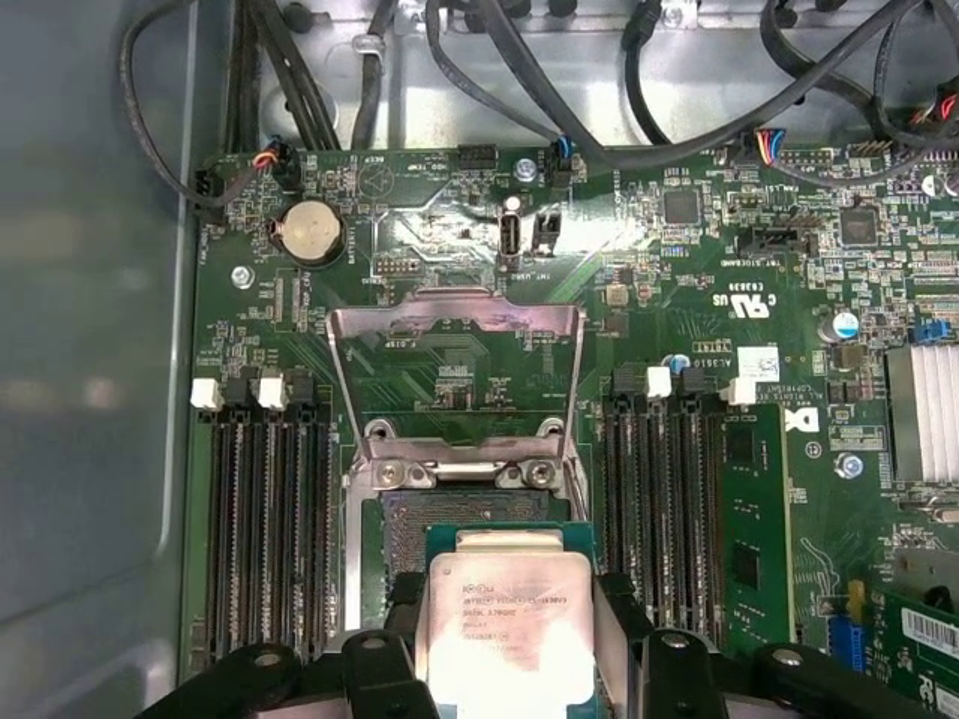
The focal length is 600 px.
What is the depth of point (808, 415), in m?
0.188
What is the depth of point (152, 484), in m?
0.176
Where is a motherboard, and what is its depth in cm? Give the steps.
Pixel: (654, 355)
Opposite edges: (196, 411), (908, 404)
Size in the image = √((908 − 196)² + (411 − 404)²) = 712 px
Actual size ≈ 21.8 cm
Distance from the camera = focal length × actual size ÷ size in the image = 600 × 21.8 ÷ 712 = 18.4 cm
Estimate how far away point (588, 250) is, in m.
0.196
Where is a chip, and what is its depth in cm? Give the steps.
Pixel: (857, 220)
Opposite edges: (859, 207), (859, 244)
Size in the image = 244 − 207 = 37 px
Actual size ≈ 1.3 cm
Distance from the camera = focal length × actual size ÷ size in the image = 600 × 1.3 ÷ 37 = 21.1 cm
